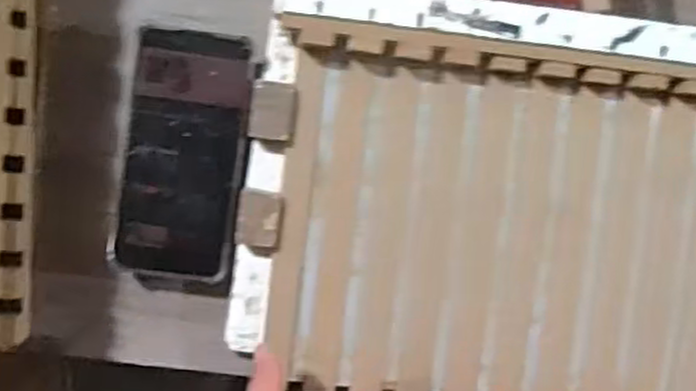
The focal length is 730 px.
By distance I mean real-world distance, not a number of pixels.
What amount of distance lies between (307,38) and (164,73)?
0.095 m

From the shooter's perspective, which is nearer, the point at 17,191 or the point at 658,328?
the point at 17,191

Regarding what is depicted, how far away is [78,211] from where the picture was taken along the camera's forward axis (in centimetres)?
52.7

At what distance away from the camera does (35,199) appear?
493mm

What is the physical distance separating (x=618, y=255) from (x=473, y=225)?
0.107m

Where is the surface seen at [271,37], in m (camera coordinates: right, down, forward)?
(-0.051, -0.106, 0.483)

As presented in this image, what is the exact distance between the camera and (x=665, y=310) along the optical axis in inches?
20.93

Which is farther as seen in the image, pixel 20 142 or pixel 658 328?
pixel 658 328

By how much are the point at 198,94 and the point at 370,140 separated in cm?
11.9

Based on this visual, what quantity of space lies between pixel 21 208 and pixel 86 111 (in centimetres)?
8.6

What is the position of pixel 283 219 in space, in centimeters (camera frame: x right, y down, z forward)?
(-4.4, 1.6, 49.1)

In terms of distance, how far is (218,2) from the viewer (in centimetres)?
49.0

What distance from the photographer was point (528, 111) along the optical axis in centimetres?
49.9

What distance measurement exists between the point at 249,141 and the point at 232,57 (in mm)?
57

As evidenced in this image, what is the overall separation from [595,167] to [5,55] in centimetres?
39.9

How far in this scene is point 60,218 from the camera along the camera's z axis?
0.514 metres

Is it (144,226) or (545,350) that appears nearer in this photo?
(144,226)

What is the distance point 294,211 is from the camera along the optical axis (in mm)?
493

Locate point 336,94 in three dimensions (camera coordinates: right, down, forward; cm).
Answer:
(-0.8, -6.8, 48.8)

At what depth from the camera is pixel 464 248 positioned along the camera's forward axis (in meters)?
0.506

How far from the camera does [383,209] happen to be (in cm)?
50.1
